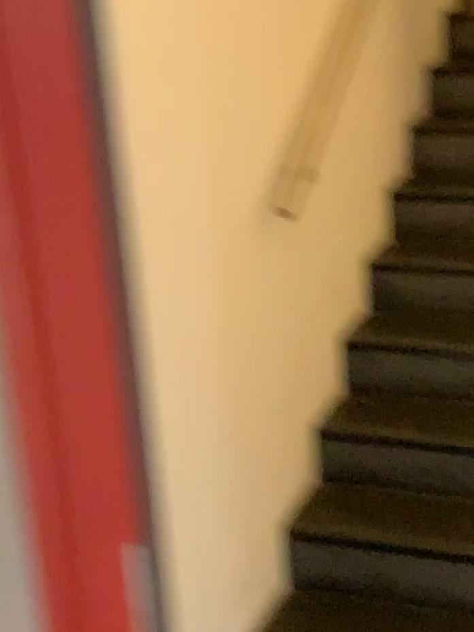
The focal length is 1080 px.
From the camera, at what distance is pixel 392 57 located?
3421mm

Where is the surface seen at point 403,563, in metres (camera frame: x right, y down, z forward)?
(0.42, 0.62, 2.70)

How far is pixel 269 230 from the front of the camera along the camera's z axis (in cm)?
258

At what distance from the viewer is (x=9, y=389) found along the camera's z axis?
2.88ft

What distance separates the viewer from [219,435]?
2.35 metres

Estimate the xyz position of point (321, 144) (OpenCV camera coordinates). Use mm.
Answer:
(223, -455, 2858)

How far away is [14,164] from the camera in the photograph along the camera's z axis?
0.86 metres

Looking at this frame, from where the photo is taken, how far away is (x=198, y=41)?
215 cm

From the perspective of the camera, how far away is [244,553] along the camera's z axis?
8.28 ft

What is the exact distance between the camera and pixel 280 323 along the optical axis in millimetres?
2687

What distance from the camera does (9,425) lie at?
0.88 metres

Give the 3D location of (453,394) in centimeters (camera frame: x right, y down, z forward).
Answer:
(62, 22, 305)

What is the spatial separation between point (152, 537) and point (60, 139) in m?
0.37
